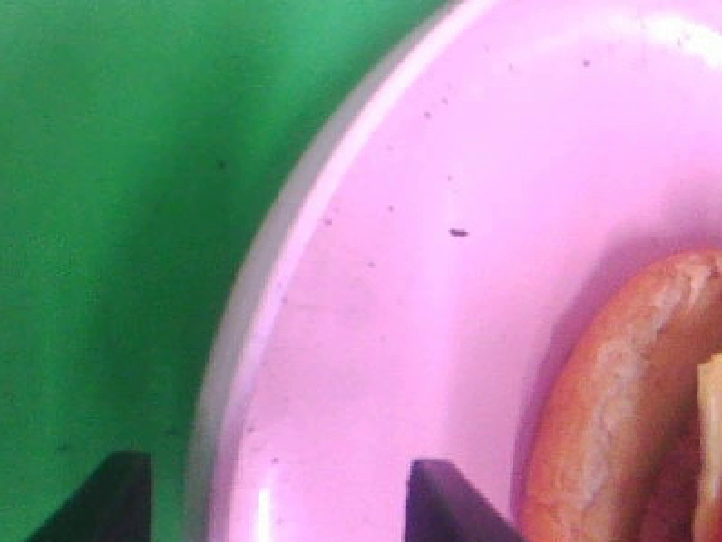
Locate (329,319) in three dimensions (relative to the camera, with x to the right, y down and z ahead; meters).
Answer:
(-0.005, 0.008, 0.148)

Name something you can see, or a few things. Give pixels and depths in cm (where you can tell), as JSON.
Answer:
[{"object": "plate", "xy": [434, 336], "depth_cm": 16.0}, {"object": "burger", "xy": [697, 463]}]

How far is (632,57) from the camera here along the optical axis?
17.6 cm

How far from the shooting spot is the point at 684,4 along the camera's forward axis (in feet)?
0.576

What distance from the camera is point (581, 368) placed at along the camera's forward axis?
0.568 feet

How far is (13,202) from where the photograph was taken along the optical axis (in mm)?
125

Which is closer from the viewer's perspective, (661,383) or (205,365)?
(205,365)

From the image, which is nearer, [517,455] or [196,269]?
[196,269]

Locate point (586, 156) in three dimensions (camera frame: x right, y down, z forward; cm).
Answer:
(4.2, -2.1, 17.3)

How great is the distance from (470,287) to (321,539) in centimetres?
5.1

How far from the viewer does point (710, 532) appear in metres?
0.161

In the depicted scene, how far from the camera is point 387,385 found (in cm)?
15.6

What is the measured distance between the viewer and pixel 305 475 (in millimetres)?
149

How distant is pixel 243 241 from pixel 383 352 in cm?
3.1

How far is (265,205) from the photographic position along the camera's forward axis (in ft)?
0.472

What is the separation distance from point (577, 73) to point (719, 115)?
0.037m

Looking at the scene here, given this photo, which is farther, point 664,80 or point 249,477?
point 664,80

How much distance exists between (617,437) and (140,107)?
10.4cm
